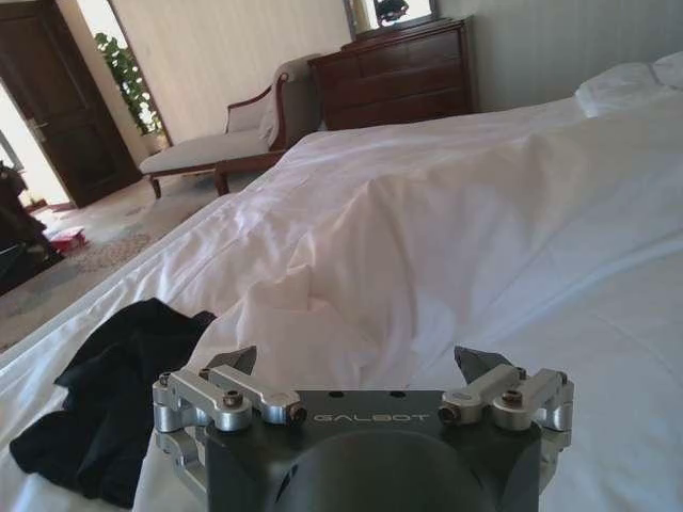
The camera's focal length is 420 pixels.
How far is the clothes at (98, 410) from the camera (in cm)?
55.4
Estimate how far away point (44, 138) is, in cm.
426.2
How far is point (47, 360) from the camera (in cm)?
77.3
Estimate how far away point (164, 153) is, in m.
3.944
